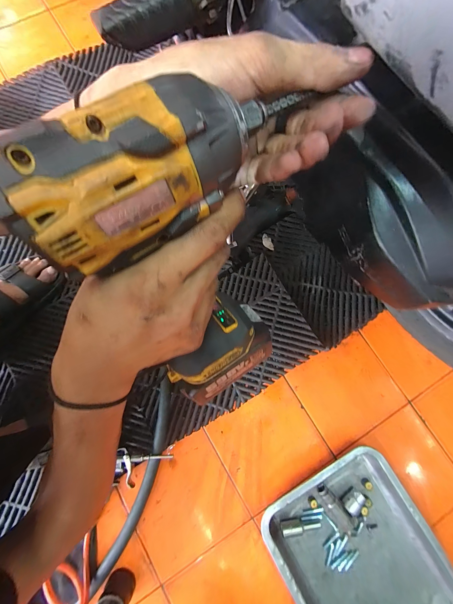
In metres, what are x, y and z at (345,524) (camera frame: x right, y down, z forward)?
(0.223, 0.418, 0.418)

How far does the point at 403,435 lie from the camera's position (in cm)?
56.0

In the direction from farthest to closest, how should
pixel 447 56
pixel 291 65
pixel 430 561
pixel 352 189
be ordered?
pixel 430 561 → pixel 352 189 → pixel 291 65 → pixel 447 56

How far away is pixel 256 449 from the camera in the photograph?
0.46 metres

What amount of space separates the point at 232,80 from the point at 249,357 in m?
0.22

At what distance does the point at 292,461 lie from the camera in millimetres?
446

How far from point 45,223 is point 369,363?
580mm

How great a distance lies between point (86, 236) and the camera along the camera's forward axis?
0.09 m

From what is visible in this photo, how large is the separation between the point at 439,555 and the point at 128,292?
68.1cm

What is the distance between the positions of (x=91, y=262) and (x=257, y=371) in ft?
1.41

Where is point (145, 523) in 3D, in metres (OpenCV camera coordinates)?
(-0.154, 0.419, 0.422)

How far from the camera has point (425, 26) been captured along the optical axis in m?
0.09

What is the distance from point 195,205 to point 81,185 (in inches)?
1.88

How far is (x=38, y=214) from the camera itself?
3.24 inches

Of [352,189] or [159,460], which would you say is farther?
[159,460]

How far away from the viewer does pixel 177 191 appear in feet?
0.33

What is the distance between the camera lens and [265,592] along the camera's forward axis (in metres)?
0.42

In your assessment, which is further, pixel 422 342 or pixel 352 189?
pixel 422 342

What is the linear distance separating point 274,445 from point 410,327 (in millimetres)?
353

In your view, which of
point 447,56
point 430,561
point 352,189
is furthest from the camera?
point 430,561

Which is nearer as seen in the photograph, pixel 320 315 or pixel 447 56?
pixel 447 56

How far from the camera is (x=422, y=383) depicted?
0.49 meters

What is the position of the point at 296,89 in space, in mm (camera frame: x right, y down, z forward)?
(40, -121, 127)
